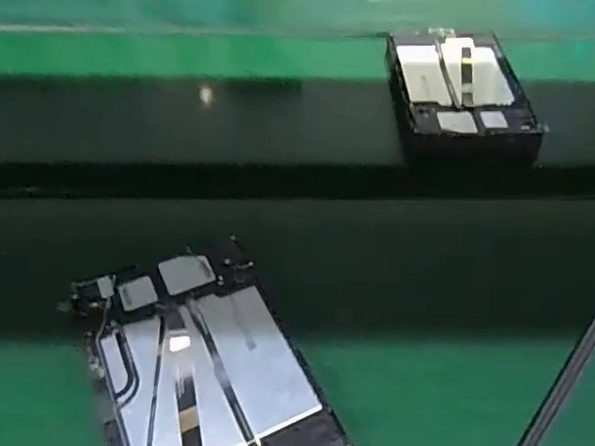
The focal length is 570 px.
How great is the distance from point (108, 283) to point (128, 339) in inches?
2.63

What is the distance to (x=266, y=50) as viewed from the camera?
1.073m

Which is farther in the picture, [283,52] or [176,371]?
[283,52]

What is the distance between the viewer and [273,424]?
40.7cm

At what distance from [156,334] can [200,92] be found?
75.4cm

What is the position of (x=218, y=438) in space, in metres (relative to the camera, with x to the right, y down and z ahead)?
(-0.055, 0.152, 0.402)

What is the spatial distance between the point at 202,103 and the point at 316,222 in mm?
527

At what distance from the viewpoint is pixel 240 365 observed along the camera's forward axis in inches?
17.25

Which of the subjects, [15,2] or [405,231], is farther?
[15,2]

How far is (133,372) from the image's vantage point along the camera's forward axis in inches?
17.31

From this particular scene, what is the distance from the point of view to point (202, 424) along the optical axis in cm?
41.0

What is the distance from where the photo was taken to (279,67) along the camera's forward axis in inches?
42.52

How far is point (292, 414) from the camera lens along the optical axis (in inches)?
16.26

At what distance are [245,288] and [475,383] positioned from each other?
228 mm

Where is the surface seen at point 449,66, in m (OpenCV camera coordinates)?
(0.198, -0.204, 0.728)

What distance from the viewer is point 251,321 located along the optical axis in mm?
469

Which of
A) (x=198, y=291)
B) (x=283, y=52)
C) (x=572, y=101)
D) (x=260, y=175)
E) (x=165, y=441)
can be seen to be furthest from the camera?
(x=283, y=52)

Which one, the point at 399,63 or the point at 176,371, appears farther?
the point at 399,63

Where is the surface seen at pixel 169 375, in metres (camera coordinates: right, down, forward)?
(-0.097, 0.116, 0.436)

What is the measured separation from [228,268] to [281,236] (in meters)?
0.171

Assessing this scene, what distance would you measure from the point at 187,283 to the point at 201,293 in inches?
0.64

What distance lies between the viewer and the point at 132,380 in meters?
0.435

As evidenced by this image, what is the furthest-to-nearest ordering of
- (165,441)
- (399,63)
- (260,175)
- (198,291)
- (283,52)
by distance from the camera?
(283,52) → (399,63) → (260,175) → (198,291) → (165,441)
